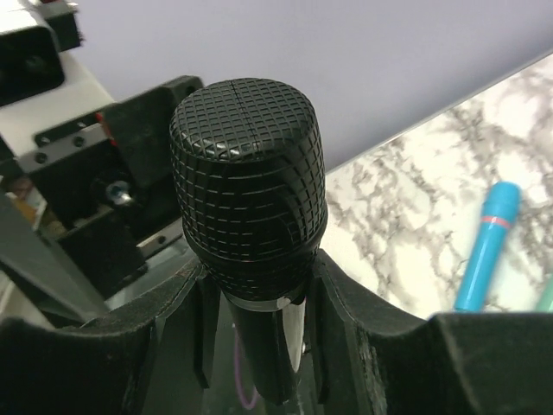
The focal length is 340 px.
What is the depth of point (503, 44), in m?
0.633
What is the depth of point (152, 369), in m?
0.062
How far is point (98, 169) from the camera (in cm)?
19.6
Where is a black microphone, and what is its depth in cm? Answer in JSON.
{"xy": [246, 149], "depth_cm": 7.6}
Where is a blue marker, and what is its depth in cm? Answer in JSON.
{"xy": [499, 209], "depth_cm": 47.4}
